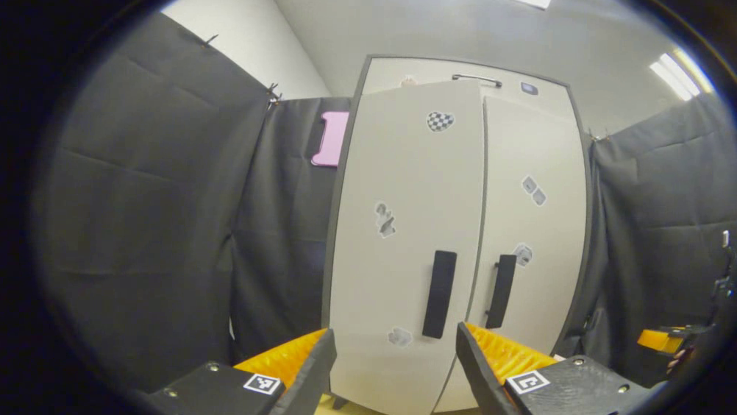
Measured from the camera, pixel <504, 289> is 0.285m away.
Judging by eye, pixel <289, 230> is 1.056m from the camera.
Straight-line distance, pixel <312, 187> to pixel <289, 230>: 0.256m.
Pixel <256, 313> sits 0.990m from the camera.
Comparing how far pixel <384, 68> and pixel <312, 187> are from the camera, the farther is pixel <312, 187>.
